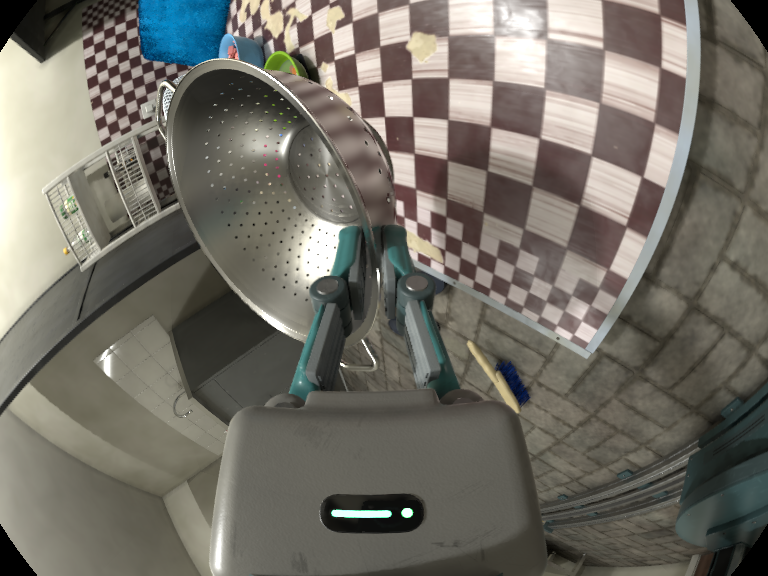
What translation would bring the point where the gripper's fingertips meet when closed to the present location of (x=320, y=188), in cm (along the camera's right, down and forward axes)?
(-5.8, -8.6, 11.9)

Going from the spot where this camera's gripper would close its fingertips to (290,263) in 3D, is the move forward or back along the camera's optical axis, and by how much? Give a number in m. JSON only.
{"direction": "forward", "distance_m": 0.153}

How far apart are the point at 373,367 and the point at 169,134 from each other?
0.857 feet

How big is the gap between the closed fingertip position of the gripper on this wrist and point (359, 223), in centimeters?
13.4

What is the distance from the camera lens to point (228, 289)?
5.287ft

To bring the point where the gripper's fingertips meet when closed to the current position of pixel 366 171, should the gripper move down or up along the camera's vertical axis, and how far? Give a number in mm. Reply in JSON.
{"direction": "up", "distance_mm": 42}

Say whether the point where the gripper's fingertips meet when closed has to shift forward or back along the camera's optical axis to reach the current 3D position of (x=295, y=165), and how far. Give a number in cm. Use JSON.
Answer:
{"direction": "forward", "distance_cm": 11.5}

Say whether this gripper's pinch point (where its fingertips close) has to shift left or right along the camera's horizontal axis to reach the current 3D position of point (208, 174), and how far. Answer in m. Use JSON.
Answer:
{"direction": "left", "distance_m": 0.174}

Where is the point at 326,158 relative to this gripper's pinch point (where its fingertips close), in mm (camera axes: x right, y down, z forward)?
(-48, -105, 91)

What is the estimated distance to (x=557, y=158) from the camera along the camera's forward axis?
234 millimetres

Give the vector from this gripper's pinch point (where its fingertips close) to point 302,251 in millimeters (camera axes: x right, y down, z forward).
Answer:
(-85, -26, 154)

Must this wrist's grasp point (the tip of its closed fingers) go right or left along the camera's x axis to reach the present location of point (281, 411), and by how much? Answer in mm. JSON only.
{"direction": "left", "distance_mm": 18}

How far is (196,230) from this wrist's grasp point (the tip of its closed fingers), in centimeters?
22.4

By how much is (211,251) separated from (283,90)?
0.23 metres

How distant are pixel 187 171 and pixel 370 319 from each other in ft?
0.75

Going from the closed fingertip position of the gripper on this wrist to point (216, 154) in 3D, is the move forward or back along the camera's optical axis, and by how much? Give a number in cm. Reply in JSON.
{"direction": "forward", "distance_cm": 7.5}

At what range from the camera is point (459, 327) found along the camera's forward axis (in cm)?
75.2

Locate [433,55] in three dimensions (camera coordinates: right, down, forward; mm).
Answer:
(64, -299, 255)

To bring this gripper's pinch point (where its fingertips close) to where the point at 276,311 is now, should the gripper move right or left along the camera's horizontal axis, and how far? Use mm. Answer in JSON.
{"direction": "left", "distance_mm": 106}

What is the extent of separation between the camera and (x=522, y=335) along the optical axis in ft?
1.94
